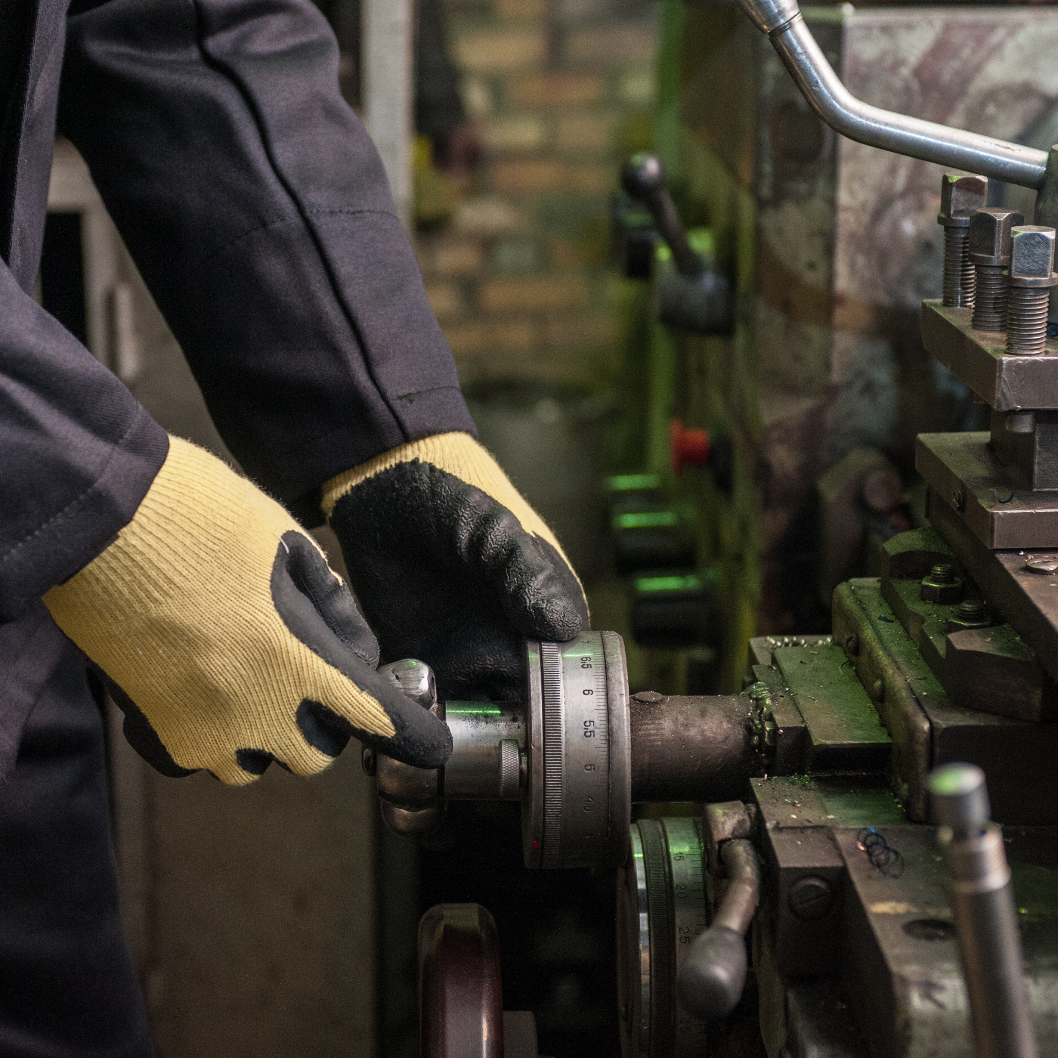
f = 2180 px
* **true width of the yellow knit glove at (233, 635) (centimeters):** 11.7
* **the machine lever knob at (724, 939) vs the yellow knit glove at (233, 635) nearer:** machine lever knob
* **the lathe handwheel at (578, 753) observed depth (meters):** 0.929
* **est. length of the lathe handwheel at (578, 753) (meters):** 0.100
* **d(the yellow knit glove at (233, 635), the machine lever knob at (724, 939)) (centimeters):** 26.0
